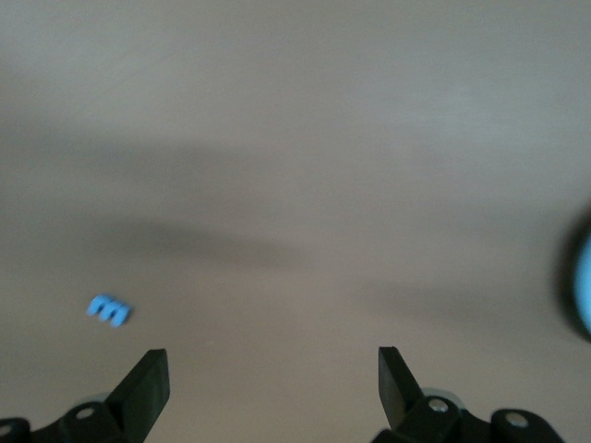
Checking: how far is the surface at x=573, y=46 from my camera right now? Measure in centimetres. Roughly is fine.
31 centimetres
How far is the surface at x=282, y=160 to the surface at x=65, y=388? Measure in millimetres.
362 millimetres
